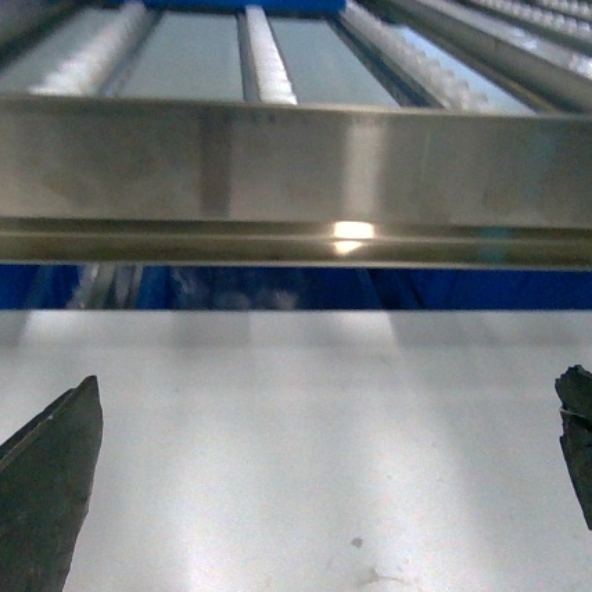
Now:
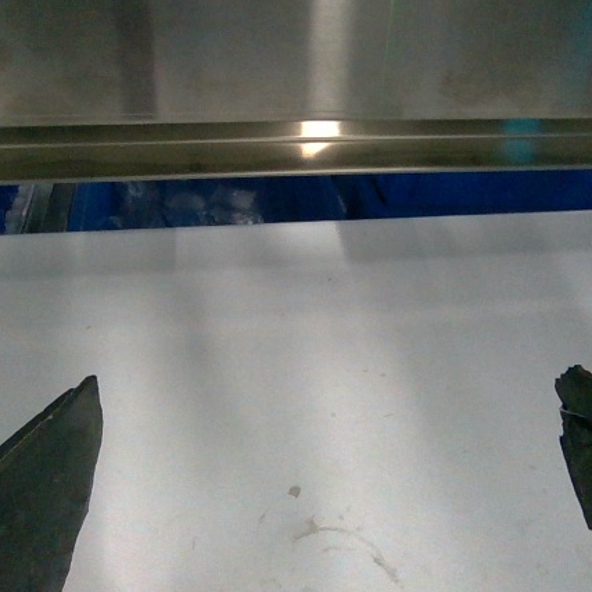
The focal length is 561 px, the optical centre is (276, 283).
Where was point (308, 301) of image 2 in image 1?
[365, 378]
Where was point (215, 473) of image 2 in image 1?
[286, 521]
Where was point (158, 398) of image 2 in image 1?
[236, 454]
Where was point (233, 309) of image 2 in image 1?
[299, 382]
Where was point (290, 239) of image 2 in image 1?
[348, 323]
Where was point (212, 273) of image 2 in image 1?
[281, 351]
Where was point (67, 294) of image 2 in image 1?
[157, 362]
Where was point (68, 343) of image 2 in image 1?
[158, 402]
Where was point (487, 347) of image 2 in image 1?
[527, 425]
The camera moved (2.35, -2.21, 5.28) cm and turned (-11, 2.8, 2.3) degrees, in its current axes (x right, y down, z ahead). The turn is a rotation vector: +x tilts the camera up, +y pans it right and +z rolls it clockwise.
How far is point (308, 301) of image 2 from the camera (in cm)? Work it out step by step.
In image 1: (365, 378)
Lens distortion: small
With the camera's turn undone = (365, 378) rotated by (11, -2.8, -2.3) degrees = (338, 266)
Disparity in y = 266 - 301 = -35 px
Pixels from centre = 266 - 283 = -17 px
Depth = (focal length * move down - pixels from centre * move ahead) / disparity = (561 * (-2.21) - (-17) * 5.28) / (-35) = (-1239.81 - (-89.76)) / (-35) = -1150.05 / (-35) = 32.9 cm
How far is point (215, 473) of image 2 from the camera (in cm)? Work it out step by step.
In image 1: (286, 521)
Lens distortion: small
With the camera's turn undone = (286, 521) rotated by (11, -2.8, -2.3) degrees = (266, 402)
Disparity in y = 402 - 473 = -71 px
Pixels from centre = 402 - 283 = 119 px
Depth = (focal length * move down - pixels from centre * move ahead) / disparity = (561 * (-2.21) - 119 * 5.28) / (-71) = (-1239.81 - 628.32) / (-71) = -1868.13 / (-71) = 26.3 cm
